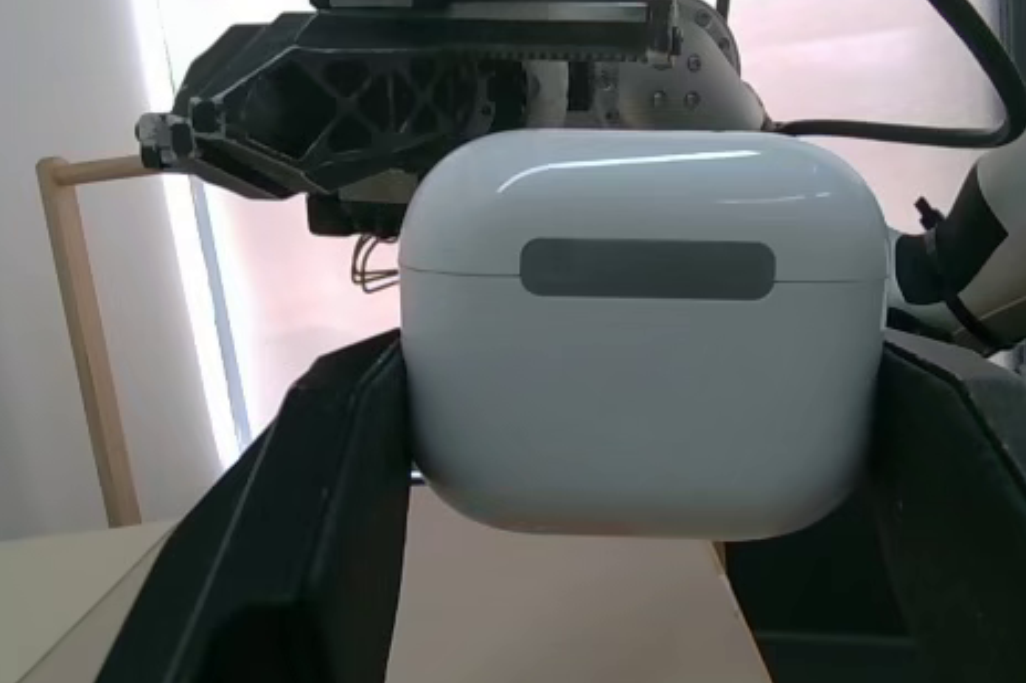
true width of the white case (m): 0.049
